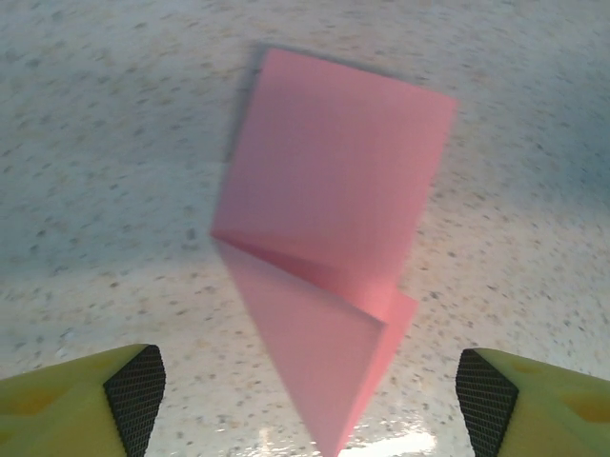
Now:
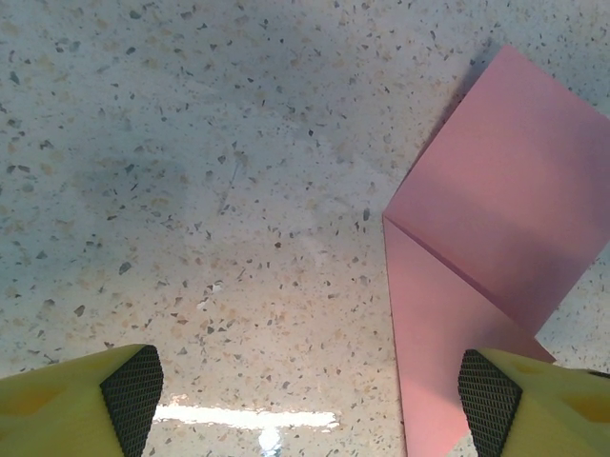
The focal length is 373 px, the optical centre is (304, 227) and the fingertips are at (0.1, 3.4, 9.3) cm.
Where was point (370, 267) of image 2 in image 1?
[211, 277]
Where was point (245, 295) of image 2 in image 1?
[98, 334]
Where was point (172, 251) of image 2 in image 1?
[20, 317]
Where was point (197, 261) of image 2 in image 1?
[45, 318]
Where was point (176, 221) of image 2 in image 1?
[16, 293]
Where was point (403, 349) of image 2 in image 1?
[274, 340]
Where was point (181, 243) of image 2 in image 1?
[26, 308]
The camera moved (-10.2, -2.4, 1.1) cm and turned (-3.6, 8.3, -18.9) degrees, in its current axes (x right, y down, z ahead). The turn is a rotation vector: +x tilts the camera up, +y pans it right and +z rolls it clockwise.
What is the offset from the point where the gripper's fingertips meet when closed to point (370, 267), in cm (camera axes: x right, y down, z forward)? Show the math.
In image 1: (211, 277)
Lens distortion: small
Corrected for the turn = (211, 277) rotated by (3.6, -8.3, 18.9) degrees = (144, 212)
Shift in x = 144 - 370 = -226 px
Pixels from centre = 144 - 304 = -160 px
Depth = (focal length · move right - pixels from centre · move ahead) / shift = (373 · (-10.2) - (-160) · 1.1) / (-226) = (-3804.6 - (-176)) / (-226) = -3628.6 / (-226) = 16.1 cm
Right of the camera = (x - centre x) · depth / focal length = (370 - 304) · 16.1 / 373 = 2.8 cm
Down from the camera = (y - centre y) · depth / focal length = (267 - 227) · 16.1 / 373 = 1.7 cm
From the fingertips = (right, down, depth) - fingertips = (2.8, 1.7, 16.1) - (0.1, 3.4, 9.3) = (2.7, -1.7, 6.8) cm
Between the fingers? no
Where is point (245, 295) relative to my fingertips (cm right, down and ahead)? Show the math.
In image 1: (98, 334)
Lens distortion: small
Corrected for the turn = (98, 334) rotated by (3.6, -8.3, 18.9) degrees = (1, 231)
Shift in x = 1 - 245 = -244 px
Pixels from centre = 1 - 304 = -303 px
Depth = (focal length · move right - pixels from centre · move ahead) / shift = (373 · (-10.2) - (-303) · 1.1) / (-244) = (-3804.6 - (-333.3)) / (-244) = -3471.3 / (-244) = 14.2 cm
Right of the camera = (x - centre x) · depth / focal length = (245 - 304) · 14.2 / 373 = -2.2 cm
Down from the camera = (y - centre y) · depth / focal length = (295 - 227) · 14.2 / 373 = 2.6 cm
From the fingertips = (right, down, depth) - fingertips = (-2.2, 2.6, 14.2) - (0.1, 3.4, 9.3) = (-2.3, -0.8, 4.9) cm
Between the fingers? no
